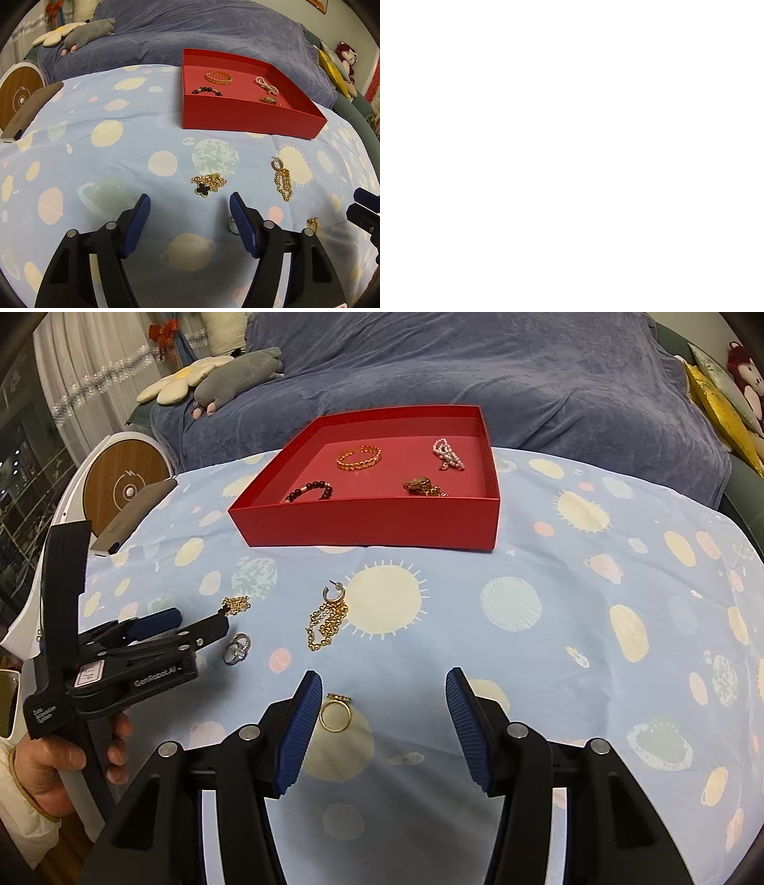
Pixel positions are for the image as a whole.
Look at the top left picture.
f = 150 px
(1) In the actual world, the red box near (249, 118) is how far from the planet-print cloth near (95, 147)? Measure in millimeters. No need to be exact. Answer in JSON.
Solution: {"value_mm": 190}
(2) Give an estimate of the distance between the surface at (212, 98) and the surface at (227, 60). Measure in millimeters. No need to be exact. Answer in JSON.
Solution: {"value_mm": 250}
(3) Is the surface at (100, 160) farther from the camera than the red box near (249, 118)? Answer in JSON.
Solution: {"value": false}
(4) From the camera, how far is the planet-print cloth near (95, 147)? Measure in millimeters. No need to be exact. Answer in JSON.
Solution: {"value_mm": 148}
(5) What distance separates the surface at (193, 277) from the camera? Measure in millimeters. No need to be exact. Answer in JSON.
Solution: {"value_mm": 88}
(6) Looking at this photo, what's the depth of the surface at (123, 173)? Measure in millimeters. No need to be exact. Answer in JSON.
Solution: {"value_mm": 135}
